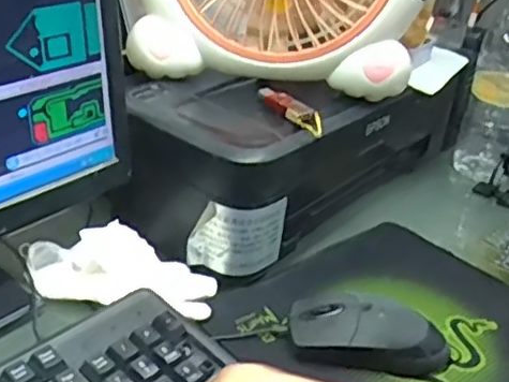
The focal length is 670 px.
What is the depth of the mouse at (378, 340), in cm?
47.1
